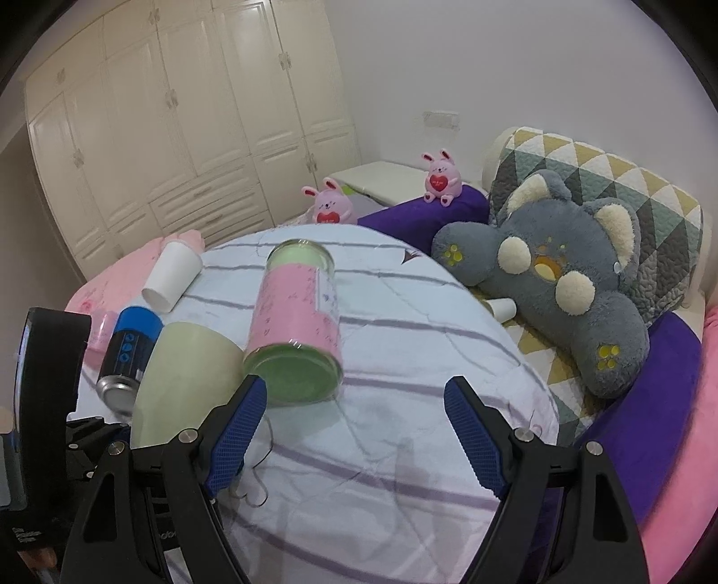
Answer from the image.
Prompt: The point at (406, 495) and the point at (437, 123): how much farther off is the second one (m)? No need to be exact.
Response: 0.94 m

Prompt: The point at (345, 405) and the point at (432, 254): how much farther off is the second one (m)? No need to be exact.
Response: 0.56 m

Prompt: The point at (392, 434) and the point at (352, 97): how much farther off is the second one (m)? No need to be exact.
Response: 1.39 m

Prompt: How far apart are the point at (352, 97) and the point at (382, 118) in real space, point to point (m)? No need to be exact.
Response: 0.40 m

